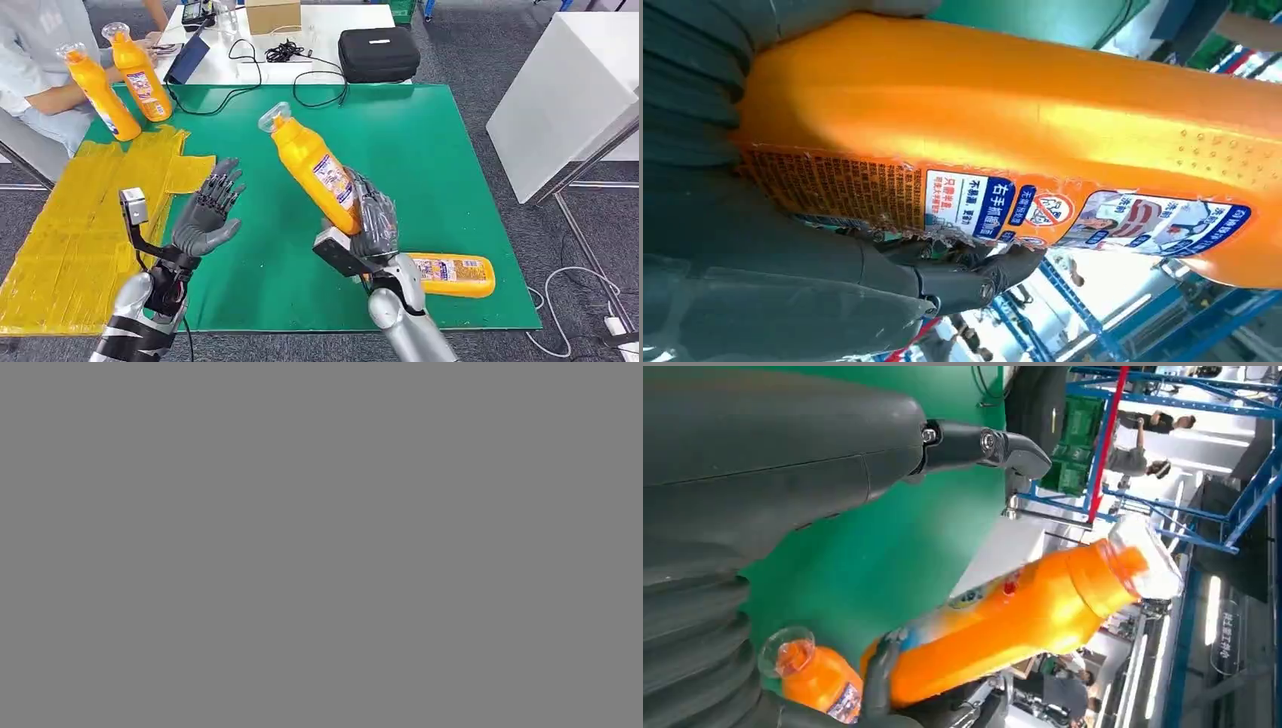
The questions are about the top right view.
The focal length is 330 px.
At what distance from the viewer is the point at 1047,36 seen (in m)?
0.511

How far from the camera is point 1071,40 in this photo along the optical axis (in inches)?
22.67

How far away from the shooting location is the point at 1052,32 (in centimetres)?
51.1
